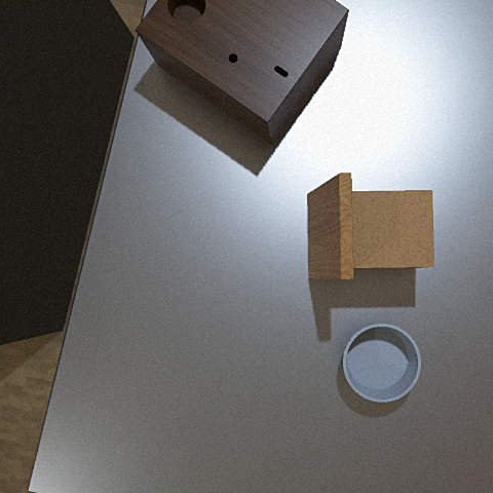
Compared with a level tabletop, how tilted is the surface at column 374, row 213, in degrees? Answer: 0
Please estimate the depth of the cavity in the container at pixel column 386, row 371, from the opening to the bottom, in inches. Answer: 0.9
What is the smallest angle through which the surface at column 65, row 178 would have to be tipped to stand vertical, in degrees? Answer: 0
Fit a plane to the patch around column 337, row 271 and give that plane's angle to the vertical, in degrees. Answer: 13
